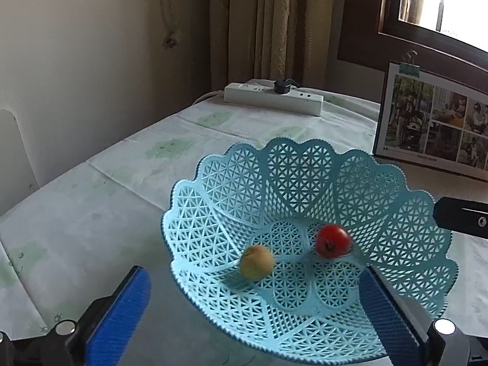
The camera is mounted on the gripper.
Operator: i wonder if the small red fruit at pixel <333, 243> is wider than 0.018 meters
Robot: yes
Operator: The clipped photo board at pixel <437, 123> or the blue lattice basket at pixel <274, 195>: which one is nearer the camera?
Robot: the blue lattice basket
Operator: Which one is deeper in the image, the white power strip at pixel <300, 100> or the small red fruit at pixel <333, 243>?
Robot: the white power strip
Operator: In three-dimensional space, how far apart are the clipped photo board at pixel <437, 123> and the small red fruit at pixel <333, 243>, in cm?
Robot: 29.6 centimeters
